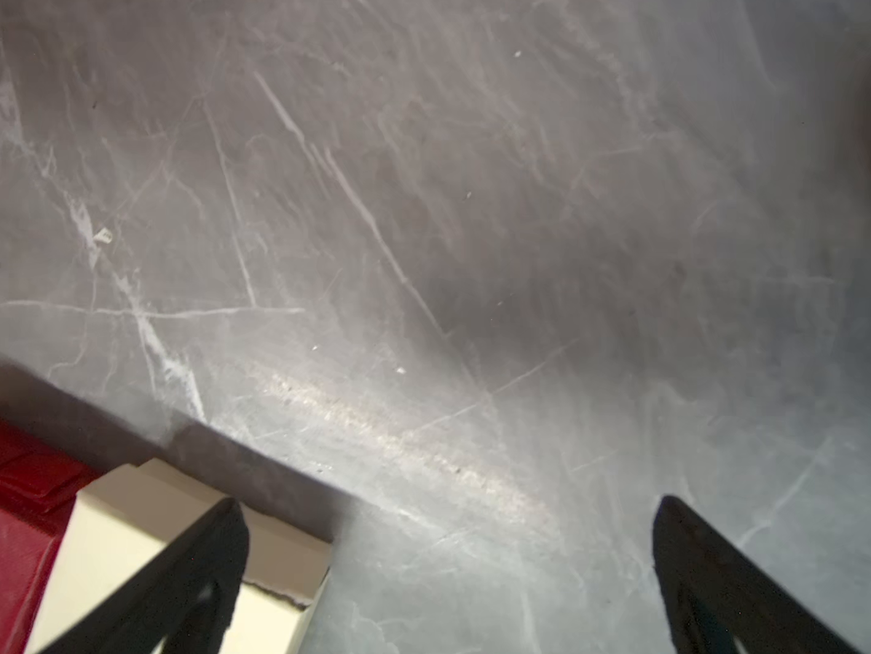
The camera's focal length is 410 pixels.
To grasp the box at (139,506), the jaws have to slide left.
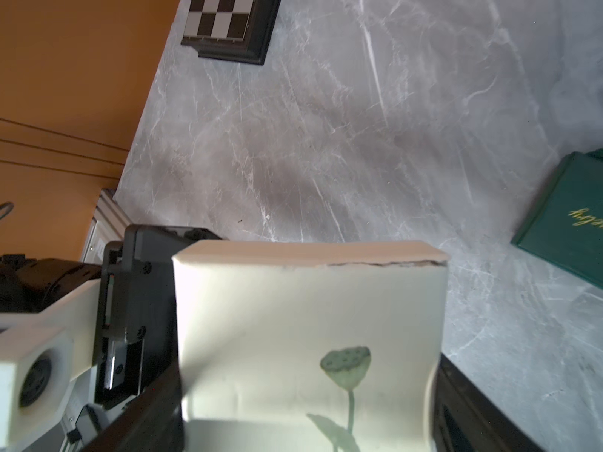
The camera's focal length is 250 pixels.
To grasp the dark green box at (601,225), the jaws have to slide right.
